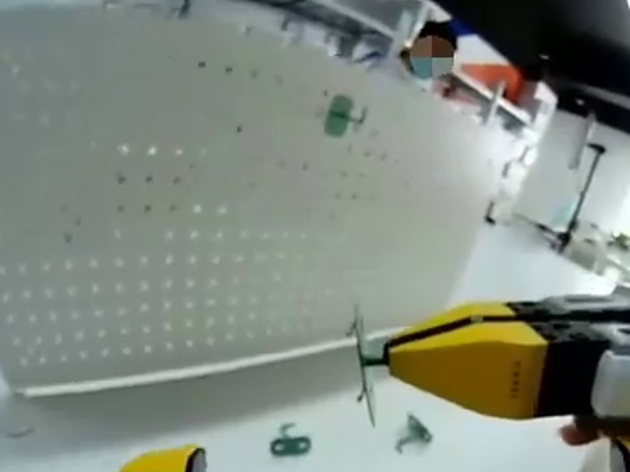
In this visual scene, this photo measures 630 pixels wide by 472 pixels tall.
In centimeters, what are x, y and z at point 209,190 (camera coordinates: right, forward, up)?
(-10.2, 33.3, 4.4)

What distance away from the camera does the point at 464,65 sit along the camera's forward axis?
3580 mm

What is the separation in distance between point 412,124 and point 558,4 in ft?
10.64

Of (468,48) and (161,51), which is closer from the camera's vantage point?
(161,51)

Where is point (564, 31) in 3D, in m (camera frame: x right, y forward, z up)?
(2.270, 2.528, 2.185)

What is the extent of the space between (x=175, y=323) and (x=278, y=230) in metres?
0.15

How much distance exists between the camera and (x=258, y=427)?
35.1 cm

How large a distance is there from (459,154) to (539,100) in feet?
15.93

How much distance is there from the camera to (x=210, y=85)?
11.40 inches

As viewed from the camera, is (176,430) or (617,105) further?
(617,105)

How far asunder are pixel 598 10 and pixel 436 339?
3.55 meters

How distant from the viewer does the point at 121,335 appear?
1.100ft

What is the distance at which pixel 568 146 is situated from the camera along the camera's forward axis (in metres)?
4.17

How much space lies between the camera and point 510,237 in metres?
1.65

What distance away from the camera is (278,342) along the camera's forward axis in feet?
1.51

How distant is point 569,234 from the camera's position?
1.94m

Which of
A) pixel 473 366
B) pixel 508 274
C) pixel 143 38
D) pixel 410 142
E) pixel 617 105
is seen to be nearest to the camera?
pixel 473 366

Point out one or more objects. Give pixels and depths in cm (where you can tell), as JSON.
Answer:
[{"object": "white perforated mounting plate", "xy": [197, 203], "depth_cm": 33.2}, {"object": "hook assembly", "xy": [363, 366]}]
